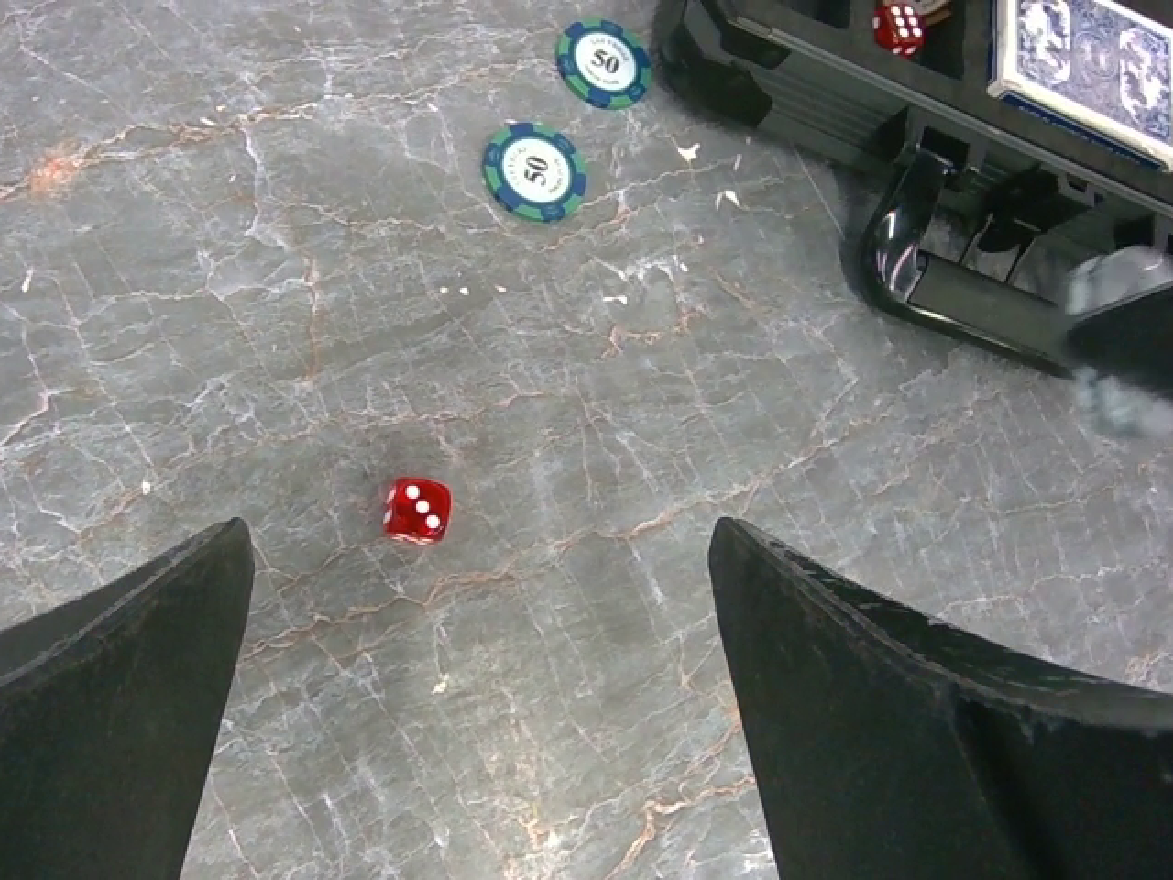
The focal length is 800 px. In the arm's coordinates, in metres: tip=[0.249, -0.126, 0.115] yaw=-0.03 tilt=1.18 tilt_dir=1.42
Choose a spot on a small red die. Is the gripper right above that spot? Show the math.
Small red die: pixel (416, 514)
Going straight down, the gripper lands at: (388, 593)
Gap right in the picture ≈ 0.004 m
Gap up in the picture ≈ 0.021 m
Picture right, in the arm's axes = (cos(yaw), sin(yaw)) = (cos(-0.03), sin(-0.03)) = (1.000, -0.030)
Picture up, in the arm's axes = (-sin(yaw), cos(yaw)) = (0.030, 1.000)
Move = gap right × picture right + gap up × picture up = 0.004 × (1.000, -0.030) + 0.021 × (0.030, 1.000) = (0.005, 0.021) m
Target = tip + move = (0.249, -0.126) + (0.005, 0.021) = (0.254, -0.105) m
Length of the move = √(0.005² + 0.021²) = 0.022 m
Lined up (within 0.02 m)? 0.022 ≥ 0.02, so no
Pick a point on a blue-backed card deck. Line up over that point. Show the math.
Blue-backed card deck: pixel (1085, 55)
Going straight down, the gripper lands at: (388, 593)
Gap right in the picture ≈ 0.260 m
Gap up in the picture ≈ 0.209 m
Picture right, in the arm's axes = (cos(yaw), sin(yaw)) = (cos(-0.03), sin(-0.03)) = (1.000, -0.030)
Picture up, in the arm's axes = (-sin(yaw), cos(yaw)) = (0.030, 1.000)
Move = gap right × picture right + gap up × picture up = 0.260 × (1.000, -0.030) + 0.209 × (0.030, 1.000) = (0.266, 0.201) m
Target = tip + move = (0.249, -0.126) + (0.266, 0.201) = (0.515, 0.075) m
Length of the move = √(0.266² + 0.201²) = 0.333 m
Lined up to begin with (within 0.02 m)? 0.333 ≥ 0.02, so no
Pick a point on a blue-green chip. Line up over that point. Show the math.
Blue-green chip: pixel (534, 169)
Going straight down, the gripper lands at: (388, 593)
Gap right in the picture ≈ 0.047 m
Gap up in the picture ≈ 0.154 m
Picture right, in the arm's axes = (cos(yaw), sin(yaw)) = (cos(-0.03), sin(-0.03)) = (1.000, -0.030)
Picture up, in the arm's axes = (-sin(yaw), cos(yaw)) = (0.030, 1.000)
Move = gap right × picture right + gap up × picture up = 0.047 × (1.000, -0.030) + 0.154 × (0.030, 1.000) = (0.052, 0.153) m
Target = tip + move = (0.249, -0.126) + (0.052, 0.153) = (0.301, 0.027) m
Length of the move = √(0.052² + 0.153²) = 0.162 m
Lined up to begin with (within 0.02 m)? 0.162 ≥ 0.02, so no
